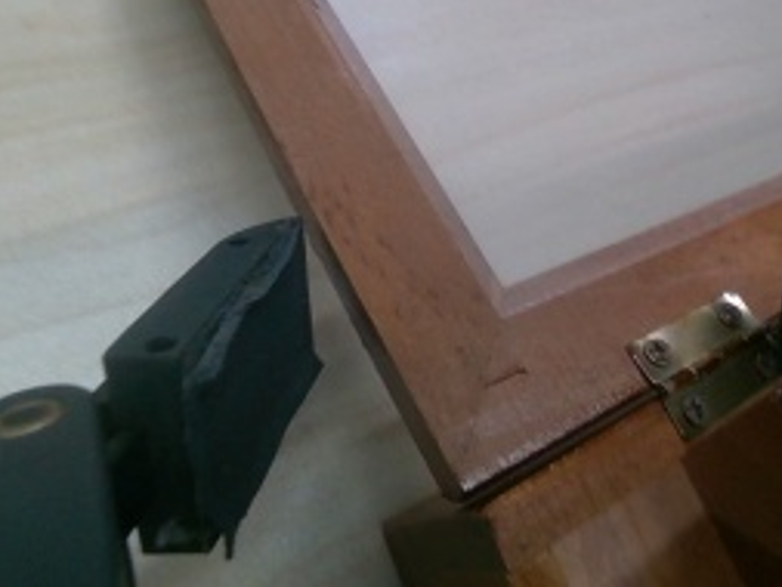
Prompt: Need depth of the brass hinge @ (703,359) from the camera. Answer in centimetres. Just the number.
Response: 8.5

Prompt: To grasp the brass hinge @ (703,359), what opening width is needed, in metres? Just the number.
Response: 0.012

